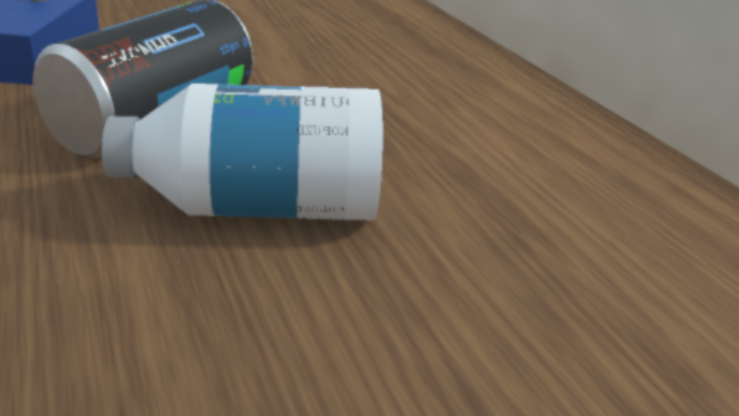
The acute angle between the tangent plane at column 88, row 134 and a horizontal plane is 90 degrees.
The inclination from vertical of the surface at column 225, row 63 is 9 degrees.
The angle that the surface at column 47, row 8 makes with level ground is 2 degrees.
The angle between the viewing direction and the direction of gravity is 58 degrees.
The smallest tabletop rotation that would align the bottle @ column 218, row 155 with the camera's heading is 84 degrees.
